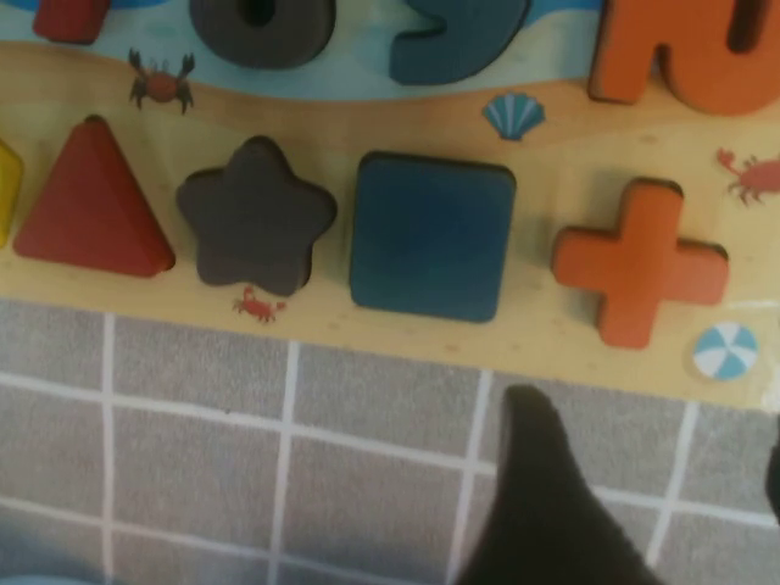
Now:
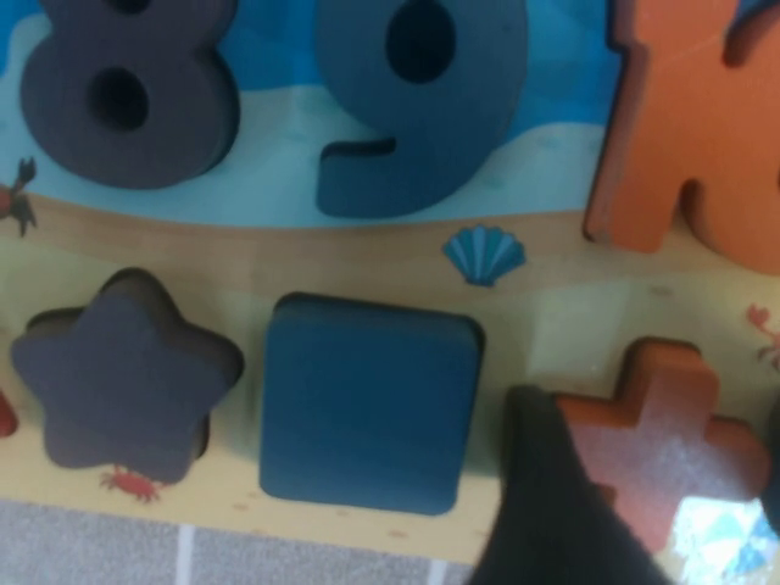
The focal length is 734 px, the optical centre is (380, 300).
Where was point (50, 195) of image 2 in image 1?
[203, 82]
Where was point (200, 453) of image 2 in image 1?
[304, 282]
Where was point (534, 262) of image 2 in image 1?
[551, 120]
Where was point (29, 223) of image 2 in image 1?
[189, 103]
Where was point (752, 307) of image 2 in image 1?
[720, 150]
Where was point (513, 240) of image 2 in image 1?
[535, 103]
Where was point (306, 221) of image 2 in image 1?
[382, 93]
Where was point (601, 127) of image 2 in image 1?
[598, 11]
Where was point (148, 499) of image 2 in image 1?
[266, 320]
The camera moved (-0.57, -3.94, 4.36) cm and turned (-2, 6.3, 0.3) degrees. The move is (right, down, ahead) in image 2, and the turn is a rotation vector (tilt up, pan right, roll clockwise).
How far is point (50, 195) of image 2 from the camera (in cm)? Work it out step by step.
Match in image 1: (203, 82)
Lens distortion: small
Corrected for the turn = (203, 82) rotated by (2, -6.3, -0.3) degrees = (111, 47)
Disparity in y = 47 − 195 = -148 px
Pixels from centre = 47 − 300 = -253 px
Depth = (focal length × move down − pixels from centre × move ahead) ÷ disparity = (734 × (-3.94) − (-253) × 4.36) ÷ (-148) = (-2891.96 − (-1103.08)) ÷ (-148) = -1788.88 ÷ (-148) = 12.1 cm
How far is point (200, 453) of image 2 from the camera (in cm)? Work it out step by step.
Match in image 1: (304, 282)
Lens distortion: small
Corrected for the turn = (304, 282) rotated by (2, -6.3, -0.3) degrees = (221, 256)
Disparity in y = 256 − 453 = -197 px
Pixels from centre = 256 − 300 = -44 px
Depth = (focal length × move down − pixels from centre × move ahead) ÷ disparity = (734 × (-3.94) − (-44) × 4.36) ÷ (-197) = (-2891.96 − (-191.84)) ÷ (-197) = -2700.12 ÷ (-197) = 13.7 cm
